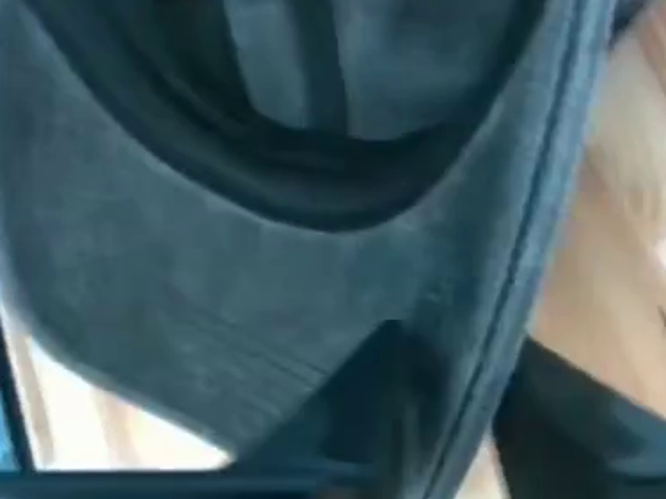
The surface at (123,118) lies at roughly 167 mm from the camera.
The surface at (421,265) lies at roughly 118 mm from the camera.
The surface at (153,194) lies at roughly 168 mm from the camera.
